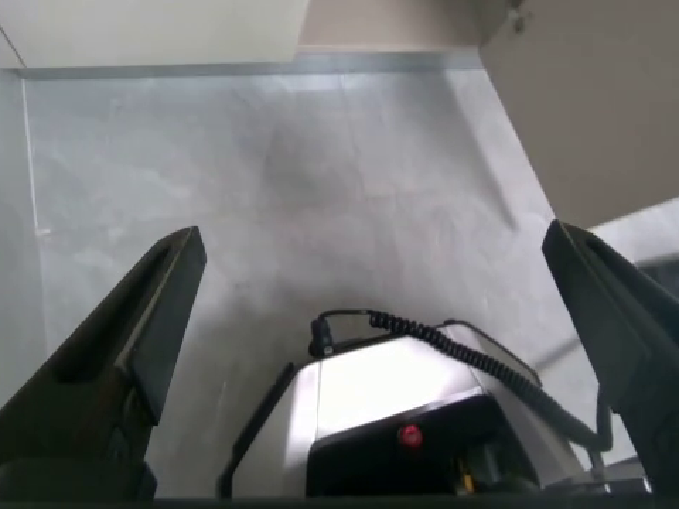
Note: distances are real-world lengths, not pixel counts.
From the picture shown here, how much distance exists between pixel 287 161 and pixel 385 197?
0.621 feet

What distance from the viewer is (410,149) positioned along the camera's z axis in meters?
0.904

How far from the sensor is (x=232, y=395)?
2.341 ft

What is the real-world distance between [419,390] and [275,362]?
0.895ft

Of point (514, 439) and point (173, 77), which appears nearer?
point (514, 439)

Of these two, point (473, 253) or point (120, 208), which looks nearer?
point (120, 208)

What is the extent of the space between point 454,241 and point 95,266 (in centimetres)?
61.2

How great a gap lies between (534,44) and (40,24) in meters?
0.710

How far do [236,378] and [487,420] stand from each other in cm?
37.5

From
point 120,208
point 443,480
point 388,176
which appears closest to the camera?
point 443,480

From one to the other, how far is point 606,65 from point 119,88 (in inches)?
29.68

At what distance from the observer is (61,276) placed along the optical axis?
67.6 centimetres

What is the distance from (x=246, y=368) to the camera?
28.65 inches

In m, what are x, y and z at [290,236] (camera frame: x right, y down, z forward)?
(-0.085, -0.031, 0.794)

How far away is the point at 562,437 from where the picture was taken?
1.949 ft

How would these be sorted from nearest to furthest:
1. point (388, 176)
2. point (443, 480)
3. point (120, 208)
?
point (443, 480), point (120, 208), point (388, 176)

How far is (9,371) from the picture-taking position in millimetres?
540

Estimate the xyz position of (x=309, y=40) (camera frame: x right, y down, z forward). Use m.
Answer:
(-0.048, -0.328, 0.711)

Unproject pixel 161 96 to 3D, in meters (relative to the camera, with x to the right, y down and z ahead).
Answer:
(-0.300, -0.265, 0.780)

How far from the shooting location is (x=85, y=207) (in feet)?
2.319

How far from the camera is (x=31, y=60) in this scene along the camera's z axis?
59.2 cm

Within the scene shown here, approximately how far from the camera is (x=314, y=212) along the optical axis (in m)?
0.817
